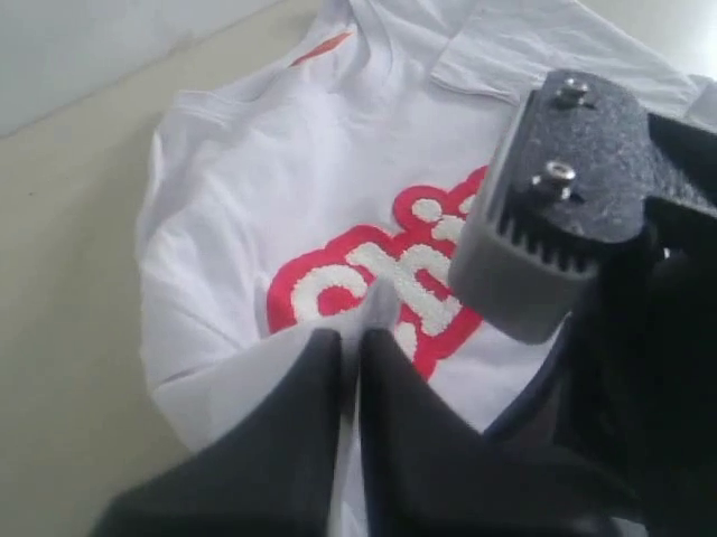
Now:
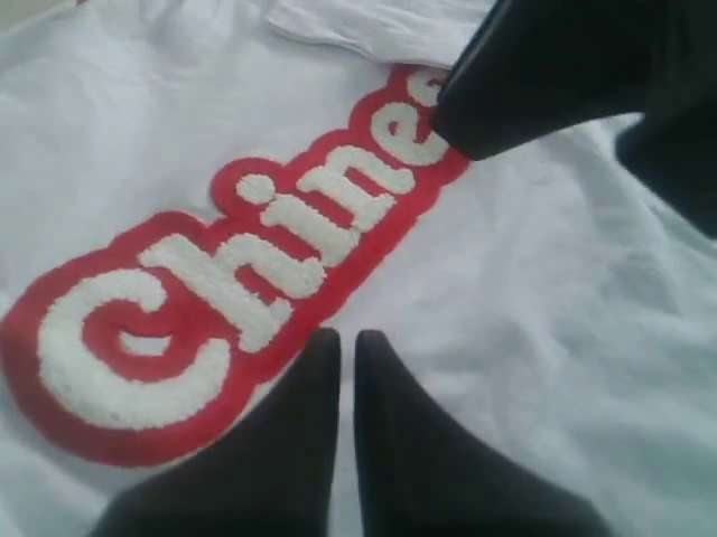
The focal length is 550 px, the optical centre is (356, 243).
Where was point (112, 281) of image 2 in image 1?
[331, 272]
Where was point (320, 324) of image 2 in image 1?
[483, 318]
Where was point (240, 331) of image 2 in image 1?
[421, 319]
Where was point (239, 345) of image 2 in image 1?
[422, 329]
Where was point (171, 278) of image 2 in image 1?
[369, 274]
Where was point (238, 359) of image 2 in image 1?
[422, 339]
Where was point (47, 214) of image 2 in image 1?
[281, 222]
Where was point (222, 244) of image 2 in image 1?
[404, 252]
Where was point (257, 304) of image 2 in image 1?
[433, 300]
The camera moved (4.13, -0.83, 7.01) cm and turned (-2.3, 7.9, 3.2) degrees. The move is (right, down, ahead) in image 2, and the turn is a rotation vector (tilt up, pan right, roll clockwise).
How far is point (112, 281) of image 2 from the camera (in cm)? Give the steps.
Match in image 1: (331, 272)
Lens distortion: small
Without the rotation = (331, 272) rotated by (2.3, -7.9, -3.2) degrees = (255, 254)
Disparity in x = 255 - 112 = 143 px
Pixels from centre = 255 - 356 = -101 px
Depth = (focal length · move right - pixels from centre · move ahead) / disparity = (550 · 4.13 - (-101) · 7.01) / 143 = (2271.5 - (-708.01)) / 143 = 2979.51 / 143 = 20.8 cm
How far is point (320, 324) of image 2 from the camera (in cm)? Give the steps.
Match in image 1: (483, 318)
Lens distortion: small
Without the rotation = (483, 318) rotated by (2.3, -7.9, -3.2) degrees = (408, 289)
Disparity in x = 408 - 320 = 88 px
Pixels from centre = 408 - 356 = 52 px
Depth = (focal length · move right - pixels from centre · move ahead) / disparity = (550 · 4.13 - 52 · 7.01) / 88 = (2271.5 - 364.52) / 88 = 1906.98 / 88 = 21.7 cm
